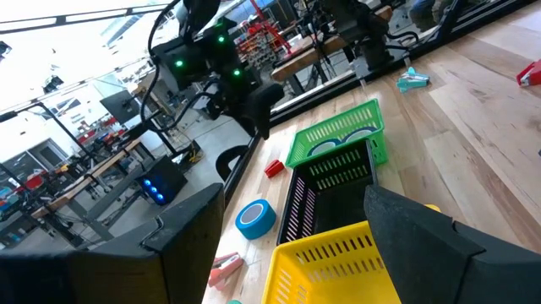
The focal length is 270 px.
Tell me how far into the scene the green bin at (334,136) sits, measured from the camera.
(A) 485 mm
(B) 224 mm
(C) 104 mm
A
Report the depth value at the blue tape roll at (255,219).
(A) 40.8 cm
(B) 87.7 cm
A
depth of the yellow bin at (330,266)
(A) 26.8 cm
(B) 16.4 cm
A
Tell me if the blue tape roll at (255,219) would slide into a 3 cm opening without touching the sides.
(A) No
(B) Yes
A
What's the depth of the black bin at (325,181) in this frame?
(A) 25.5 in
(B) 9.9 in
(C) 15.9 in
C
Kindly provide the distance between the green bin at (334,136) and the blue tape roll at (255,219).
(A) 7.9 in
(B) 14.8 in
A
